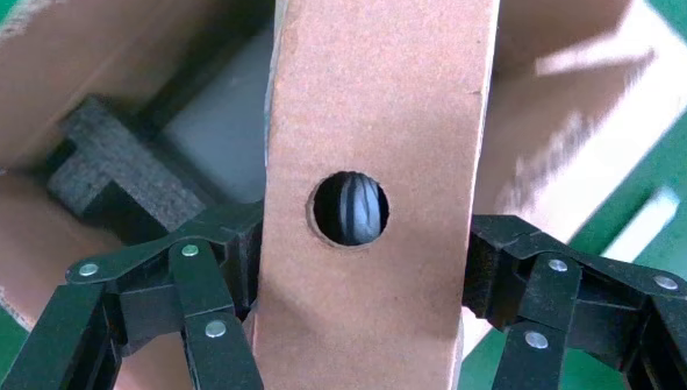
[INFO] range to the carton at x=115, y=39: 39.3 cm
